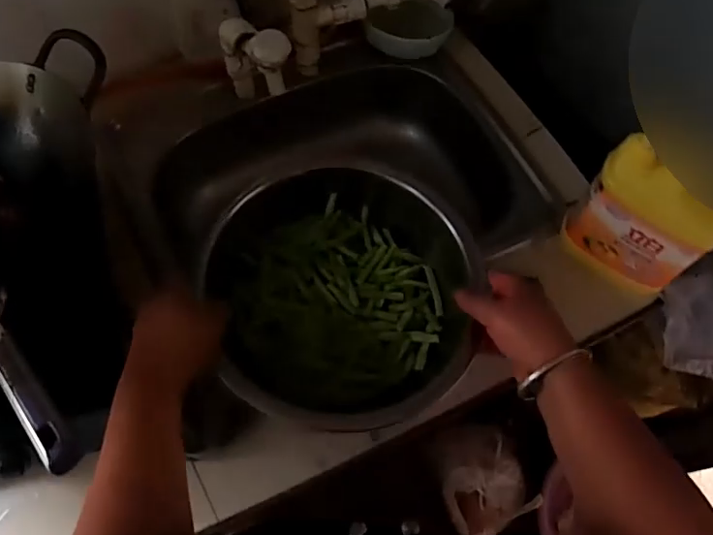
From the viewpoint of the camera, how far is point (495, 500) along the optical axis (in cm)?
120.0

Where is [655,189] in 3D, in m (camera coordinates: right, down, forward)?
(0.300, -0.090, 0.547)

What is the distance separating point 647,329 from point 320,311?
48.8cm

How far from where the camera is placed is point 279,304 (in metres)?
0.554

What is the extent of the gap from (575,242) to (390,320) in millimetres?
272

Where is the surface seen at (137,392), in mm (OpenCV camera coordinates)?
(-157, 86, 402)

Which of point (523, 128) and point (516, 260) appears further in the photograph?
point (523, 128)

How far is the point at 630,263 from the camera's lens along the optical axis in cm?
63.9

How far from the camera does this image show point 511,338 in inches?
17.64

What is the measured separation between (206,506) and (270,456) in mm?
85

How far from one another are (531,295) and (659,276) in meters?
0.266

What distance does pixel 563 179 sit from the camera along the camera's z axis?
30.64 inches

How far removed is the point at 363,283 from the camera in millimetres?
572

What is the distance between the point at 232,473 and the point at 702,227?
0.561 metres

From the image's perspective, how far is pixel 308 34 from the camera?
73.2cm

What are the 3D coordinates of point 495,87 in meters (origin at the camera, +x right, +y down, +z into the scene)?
(0.204, -0.269, 0.836)

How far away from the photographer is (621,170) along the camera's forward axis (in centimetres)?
56.4

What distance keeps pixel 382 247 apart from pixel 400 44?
368 millimetres

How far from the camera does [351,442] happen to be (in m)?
0.608
